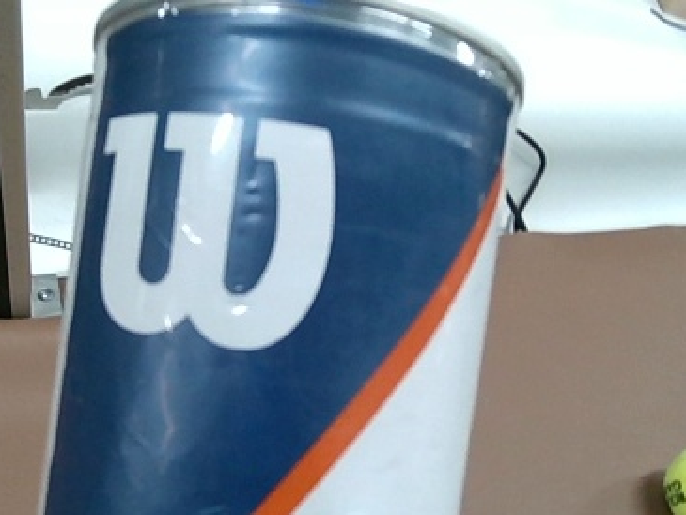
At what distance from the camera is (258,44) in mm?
95

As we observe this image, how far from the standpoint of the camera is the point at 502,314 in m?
0.664

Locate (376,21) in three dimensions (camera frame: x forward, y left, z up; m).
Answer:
(0.097, -0.004, 0.030)

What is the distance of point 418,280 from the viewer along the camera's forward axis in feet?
0.329

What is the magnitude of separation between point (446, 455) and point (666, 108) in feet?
3.379

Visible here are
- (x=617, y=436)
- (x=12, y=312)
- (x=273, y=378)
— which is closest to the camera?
(x=273, y=378)

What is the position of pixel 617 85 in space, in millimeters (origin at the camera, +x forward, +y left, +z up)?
(1023, -363, 226)

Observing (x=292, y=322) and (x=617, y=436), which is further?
(x=617, y=436)

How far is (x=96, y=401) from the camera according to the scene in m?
0.096

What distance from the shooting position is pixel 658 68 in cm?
109.2

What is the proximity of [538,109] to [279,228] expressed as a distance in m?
0.878

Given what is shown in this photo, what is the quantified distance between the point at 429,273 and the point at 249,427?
3.2 cm

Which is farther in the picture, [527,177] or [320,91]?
[527,177]

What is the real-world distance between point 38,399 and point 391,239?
0.441 meters

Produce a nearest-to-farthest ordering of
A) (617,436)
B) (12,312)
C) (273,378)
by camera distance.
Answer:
(273,378) → (12,312) → (617,436)

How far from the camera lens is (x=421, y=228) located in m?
0.100

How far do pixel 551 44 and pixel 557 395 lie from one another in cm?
59.2

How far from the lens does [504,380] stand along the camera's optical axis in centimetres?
61.5

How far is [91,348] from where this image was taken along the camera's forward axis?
0.098 metres

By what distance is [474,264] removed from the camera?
0.351 ft

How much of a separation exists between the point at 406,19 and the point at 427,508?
0.067 metres

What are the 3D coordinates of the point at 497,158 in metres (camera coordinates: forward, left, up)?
(0.110, -0.022, 0.014)
